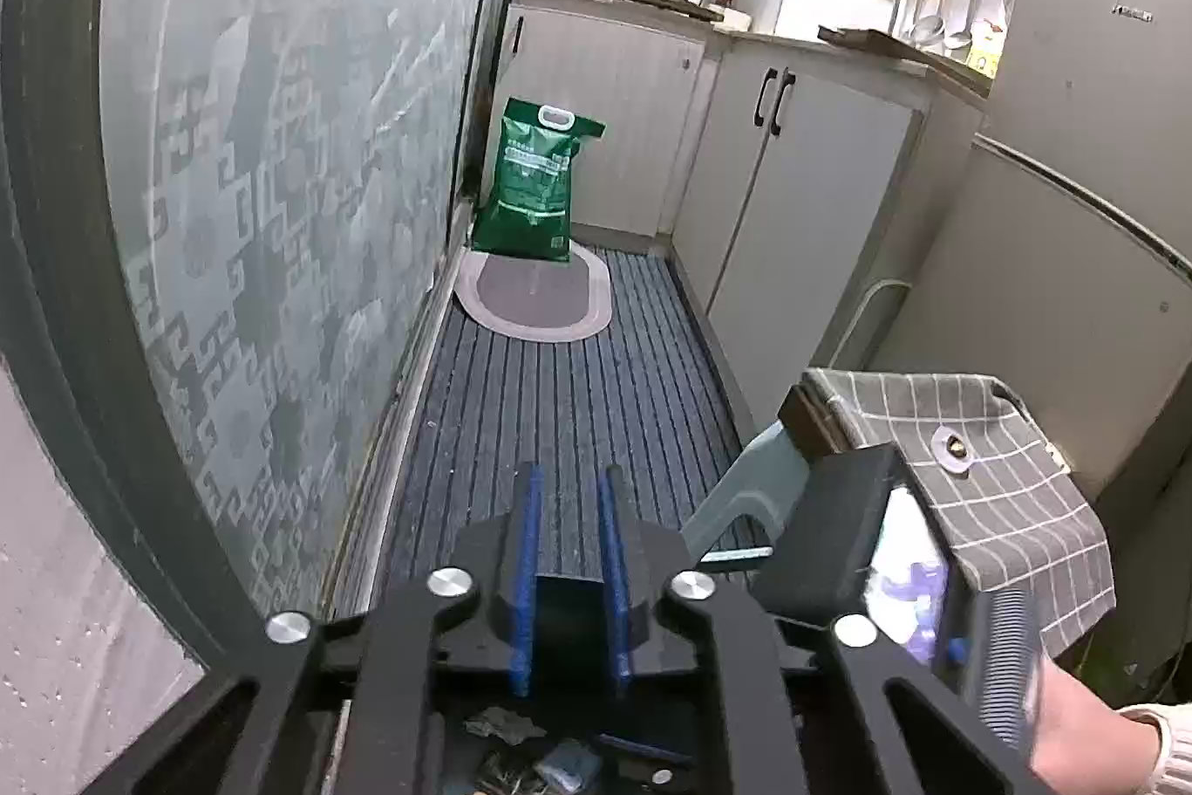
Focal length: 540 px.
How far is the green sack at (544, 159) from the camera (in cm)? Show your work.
True size: about 41.7 cm
Opposite edges: (520, 256), (557, 108)
Apparent size = sqrt((557 - 520)^2 + (256 - 108)^2) = 153 px
Depth = focal length * true size / apparent size = 540 * 41.7 / 153 = 147.2 cm
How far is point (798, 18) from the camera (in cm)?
118.7
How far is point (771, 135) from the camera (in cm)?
97.1
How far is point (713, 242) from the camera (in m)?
1.251
